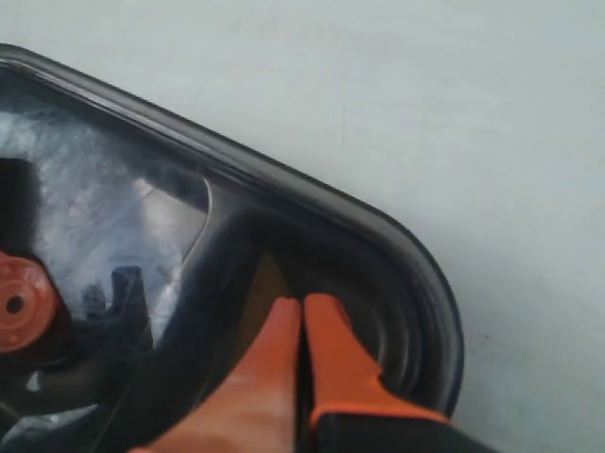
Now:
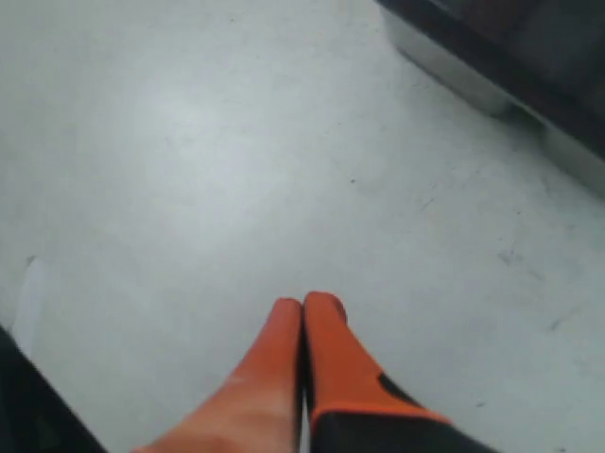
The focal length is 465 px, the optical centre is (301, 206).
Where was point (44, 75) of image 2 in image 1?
out of view
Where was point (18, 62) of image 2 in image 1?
out of view
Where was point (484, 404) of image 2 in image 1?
out of view
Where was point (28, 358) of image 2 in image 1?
out of view
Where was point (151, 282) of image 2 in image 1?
out of view
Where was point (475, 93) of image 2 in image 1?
out of view
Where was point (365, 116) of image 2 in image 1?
out of view
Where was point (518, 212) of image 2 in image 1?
out of view
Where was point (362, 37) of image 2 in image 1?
out of view
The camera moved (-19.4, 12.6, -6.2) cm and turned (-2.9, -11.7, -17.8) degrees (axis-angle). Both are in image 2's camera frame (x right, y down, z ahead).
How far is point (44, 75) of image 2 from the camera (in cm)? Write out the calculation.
Same point in image 1: out of view, so can't triangulate
Depth: about 38.2 cm
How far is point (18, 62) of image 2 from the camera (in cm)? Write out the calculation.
Same point in image 1: out of view, so can't triangulate
Depth: about 39.4 cm
